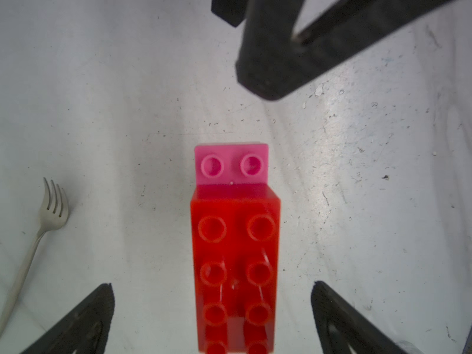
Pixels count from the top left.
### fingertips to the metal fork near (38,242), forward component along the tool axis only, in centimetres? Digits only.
7.8

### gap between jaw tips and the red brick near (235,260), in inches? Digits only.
1.3

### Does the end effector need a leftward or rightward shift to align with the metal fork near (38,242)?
left

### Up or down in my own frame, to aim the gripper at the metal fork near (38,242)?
down

